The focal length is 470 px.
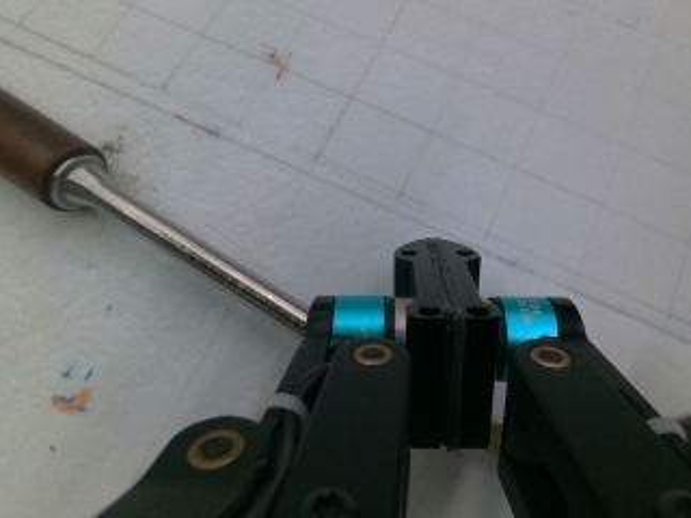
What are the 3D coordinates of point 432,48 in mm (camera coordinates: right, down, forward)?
(25, -60, 131)

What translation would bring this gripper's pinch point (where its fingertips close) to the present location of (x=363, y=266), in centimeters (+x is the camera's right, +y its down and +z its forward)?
(-1.5, -0.6, 0.2)

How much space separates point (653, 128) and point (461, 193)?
2.27 inches

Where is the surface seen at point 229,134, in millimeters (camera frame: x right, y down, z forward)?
(-30, -33, 126)

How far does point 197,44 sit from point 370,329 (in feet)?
0.337

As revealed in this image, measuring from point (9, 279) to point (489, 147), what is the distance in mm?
122

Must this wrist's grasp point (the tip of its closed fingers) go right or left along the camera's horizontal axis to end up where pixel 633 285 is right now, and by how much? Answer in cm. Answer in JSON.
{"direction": "right", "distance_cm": 5.1}

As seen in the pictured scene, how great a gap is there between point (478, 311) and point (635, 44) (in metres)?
0.109

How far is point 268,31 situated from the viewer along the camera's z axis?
0.135 meters

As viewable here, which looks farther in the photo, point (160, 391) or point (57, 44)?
point (57, 44)

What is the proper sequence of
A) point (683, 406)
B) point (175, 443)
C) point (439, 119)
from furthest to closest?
point (439, 119) > point (683, 406) > point (175, 443)

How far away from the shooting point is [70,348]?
0.369ft

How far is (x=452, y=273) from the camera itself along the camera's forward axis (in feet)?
0.278

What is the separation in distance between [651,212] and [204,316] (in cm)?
11.4

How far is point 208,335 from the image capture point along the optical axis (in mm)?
111

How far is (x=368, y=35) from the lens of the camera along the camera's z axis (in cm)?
13.3

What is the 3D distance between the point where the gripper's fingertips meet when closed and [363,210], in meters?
0.025

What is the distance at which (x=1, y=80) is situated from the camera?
13.5 cm

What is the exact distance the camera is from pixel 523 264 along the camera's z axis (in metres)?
0.112

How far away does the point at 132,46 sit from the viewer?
13.6cm

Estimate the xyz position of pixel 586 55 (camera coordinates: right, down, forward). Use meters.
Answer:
(0.069, -0.059, 0.128)

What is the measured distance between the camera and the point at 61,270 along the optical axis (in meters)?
0.118

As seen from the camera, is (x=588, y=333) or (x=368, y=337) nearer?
(x=368, y=337)

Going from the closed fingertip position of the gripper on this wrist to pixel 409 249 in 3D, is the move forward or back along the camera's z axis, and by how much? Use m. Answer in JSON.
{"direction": "back", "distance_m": 0.019}

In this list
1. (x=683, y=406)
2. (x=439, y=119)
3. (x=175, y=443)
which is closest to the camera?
(x=175, y=443)

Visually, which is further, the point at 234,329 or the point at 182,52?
the point at 182,52

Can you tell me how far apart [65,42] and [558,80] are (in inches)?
5.44
